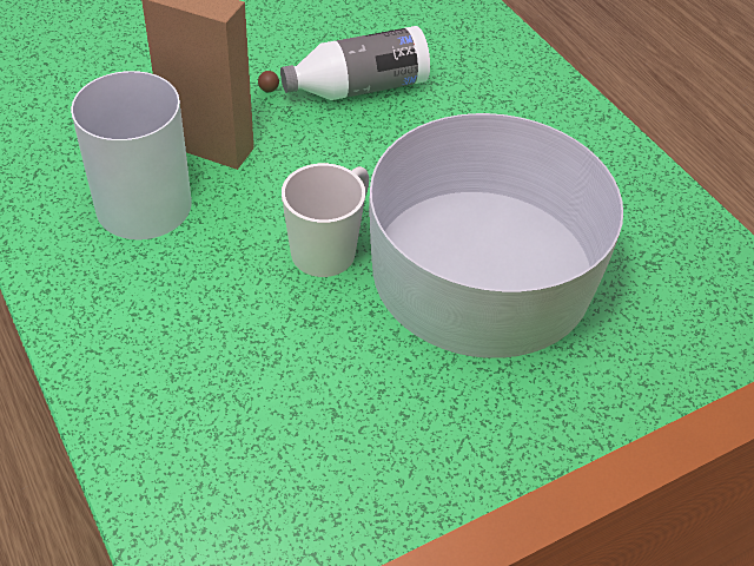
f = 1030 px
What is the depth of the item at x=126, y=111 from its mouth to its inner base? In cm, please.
About 13.4 cm
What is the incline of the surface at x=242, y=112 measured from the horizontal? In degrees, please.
About 90 deg
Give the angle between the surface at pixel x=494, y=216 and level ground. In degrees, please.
About 0 deg
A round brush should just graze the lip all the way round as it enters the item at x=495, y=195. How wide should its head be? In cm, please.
About 23.3 cm
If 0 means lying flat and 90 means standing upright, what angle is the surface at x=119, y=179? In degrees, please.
About 90 deg
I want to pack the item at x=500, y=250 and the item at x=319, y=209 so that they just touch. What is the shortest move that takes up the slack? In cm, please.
About 0.5 cm
